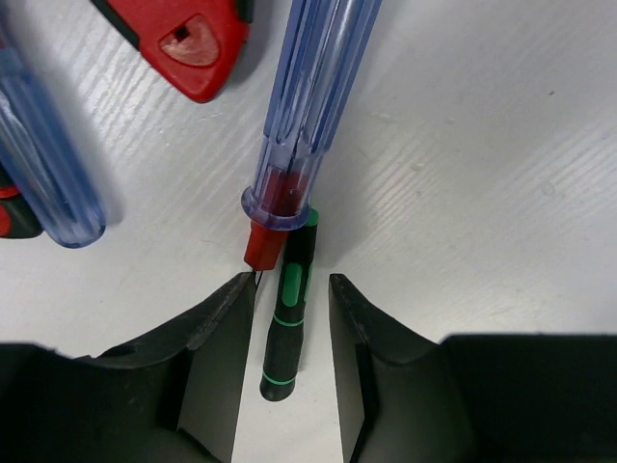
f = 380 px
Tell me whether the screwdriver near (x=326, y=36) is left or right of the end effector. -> right
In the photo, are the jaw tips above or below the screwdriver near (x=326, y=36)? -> below
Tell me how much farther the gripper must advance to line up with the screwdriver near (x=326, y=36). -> approximately 1.6 cm
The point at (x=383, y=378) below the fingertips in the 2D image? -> yes
